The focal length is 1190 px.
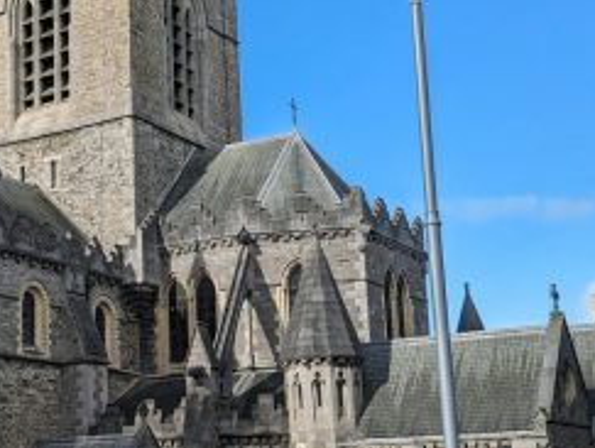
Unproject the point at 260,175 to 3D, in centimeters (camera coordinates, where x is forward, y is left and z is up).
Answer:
(4160, 130, 171)

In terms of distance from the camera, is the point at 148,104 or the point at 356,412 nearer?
the point at 356,412

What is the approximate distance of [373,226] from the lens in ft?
126

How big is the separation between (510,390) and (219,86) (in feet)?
68.8

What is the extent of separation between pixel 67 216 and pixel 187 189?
4490 millimetres

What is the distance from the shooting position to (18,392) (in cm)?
2995

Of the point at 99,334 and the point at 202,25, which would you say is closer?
the point at 99,334

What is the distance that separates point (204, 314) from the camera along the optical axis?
38.5 meters

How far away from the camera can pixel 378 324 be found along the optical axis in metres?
38.0

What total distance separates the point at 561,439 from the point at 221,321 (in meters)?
11.3

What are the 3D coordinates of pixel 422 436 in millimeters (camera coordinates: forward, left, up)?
(30607, -3160, -5430)

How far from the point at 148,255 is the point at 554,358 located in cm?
1394

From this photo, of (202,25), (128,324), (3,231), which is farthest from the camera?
(202,25)

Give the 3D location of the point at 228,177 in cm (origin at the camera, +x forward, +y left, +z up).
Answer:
(4233, 246, 166)

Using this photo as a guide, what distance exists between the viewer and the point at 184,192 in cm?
4245

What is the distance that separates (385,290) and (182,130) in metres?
10.5

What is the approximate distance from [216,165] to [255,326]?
29.0 feet

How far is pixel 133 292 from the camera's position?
37.4 meters

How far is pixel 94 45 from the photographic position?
42.4m

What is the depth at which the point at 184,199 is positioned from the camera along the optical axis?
41.8 metres

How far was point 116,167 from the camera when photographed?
4086 centimetres

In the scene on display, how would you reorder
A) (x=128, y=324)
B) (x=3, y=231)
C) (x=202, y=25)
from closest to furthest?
(x=3, y=231), (x=128, y=324), (x=202, y=25)

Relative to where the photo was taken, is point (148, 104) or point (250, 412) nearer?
point (250, 412)
